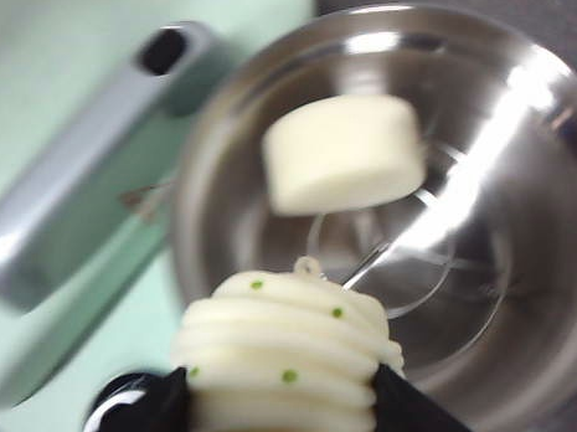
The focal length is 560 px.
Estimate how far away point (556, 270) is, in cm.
20.8
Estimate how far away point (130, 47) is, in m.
0.268
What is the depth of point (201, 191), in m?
0.207
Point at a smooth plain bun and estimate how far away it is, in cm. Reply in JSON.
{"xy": [344, 150], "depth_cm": 20.9}
